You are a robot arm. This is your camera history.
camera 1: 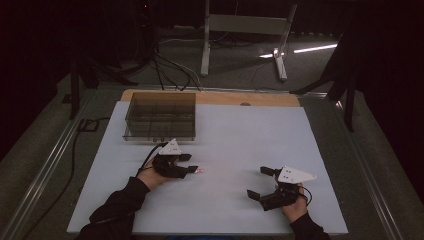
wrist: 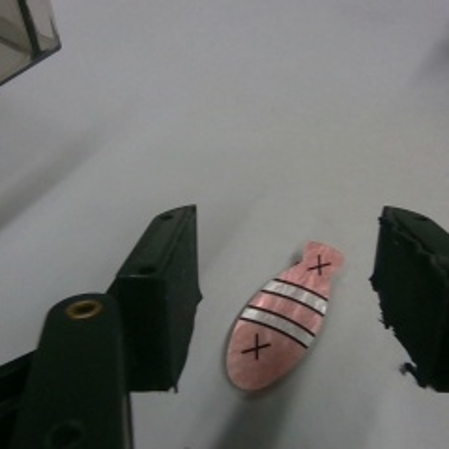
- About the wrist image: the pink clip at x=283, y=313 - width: 2.5 cm.
